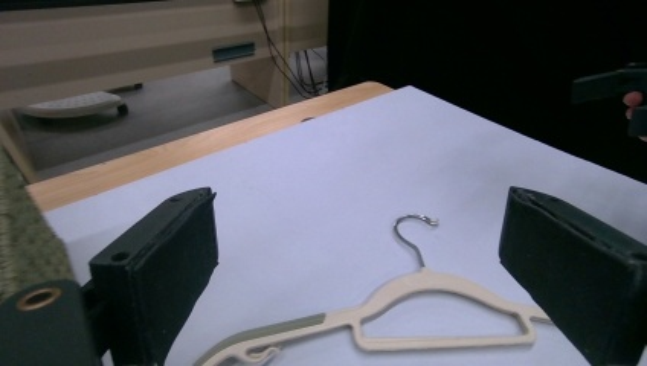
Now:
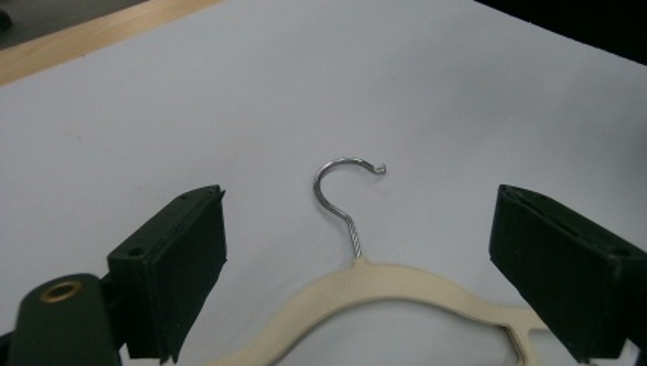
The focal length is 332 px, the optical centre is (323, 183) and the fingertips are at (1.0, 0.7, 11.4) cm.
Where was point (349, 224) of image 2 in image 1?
[416, 250]
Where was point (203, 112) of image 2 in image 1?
[322, 180]
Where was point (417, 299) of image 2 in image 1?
[460, 293]
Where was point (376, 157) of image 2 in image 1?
[432, 216]
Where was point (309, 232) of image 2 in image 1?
[391, 252]
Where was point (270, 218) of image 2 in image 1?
[367, 243]
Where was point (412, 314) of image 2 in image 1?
[457, 301]
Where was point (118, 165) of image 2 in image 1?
[275, 205]
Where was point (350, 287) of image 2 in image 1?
[419, 281]
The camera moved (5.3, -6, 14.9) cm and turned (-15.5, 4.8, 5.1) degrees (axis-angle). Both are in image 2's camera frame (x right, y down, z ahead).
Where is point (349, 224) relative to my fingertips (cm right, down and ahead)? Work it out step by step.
In image 1: (416, 250)
Lens distortion: small
Without the rotation = (416, 250) rotated by (15.5, -4.8, -5.1) degrees = (387, 152)
Parallax in y = 152 - 224 = -72 px
Pixels from centre = 152 - 183 = -31 px
Depth = (focal length · move down - pixels from centre · move ahead) / parallax = (332 · (-6) - (-31) · 14.9) / (-72) = (-1992 - (-461.9)) / (-72) = -1530.1 / (-72) = 21.3 cm
Right of the camera = (x - centre x) · depth / focal length = (349 - 323) · 21.3 / 332 = 1.7 cm
Down from the camera = (y - centre y) · depth / focal length = (224 - 183) · 21.3 / 332 = 2.6 cm
From the fingertips = (right, down, depth) - fingertips = (1.7, 2.6, 21.3) - (1.0, 0.7, 11.4) = (0.7, 1.9, 9.9) cm
Would the fingertips close on that exact spot? no
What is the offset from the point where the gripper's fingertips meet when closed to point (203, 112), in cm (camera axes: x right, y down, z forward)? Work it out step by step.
In image 1: (322, 180)
Lens distortion: small
Without the rotation = (322, 180) rotated by (15.5, -4.8, -5.1) degrees = (289, 89)
Parallax in x = 289 - 203 = 86 px
Pixels from centre = 289 - 323 = -34 px
Depth = (focal length · move right - pixels from centre · move ahead) / parallax = (332 · 5.3 - (-34) · 14.9) / 86 = (1759.6 - (-506.6)) / 86 = 2266.2 / 86 = 26.4 cm
Right of the camera = (x - centre x) · depth / focal length = (203 - 323) · 26.4 / 332 = -9.5 cm
Down from the camera = (y - centre y) · depth / focal length = (112 - 183) · 26.4 / 332 = -5.6 cm
From the fingertips = (right, down, depth) - fingertips = (-9.5, -5.6, 26.4) - (1.0, 0.7, 11.4) = (-10.5, -6.3, 15.0) cm
Would the fingertips close on that exact spot? no
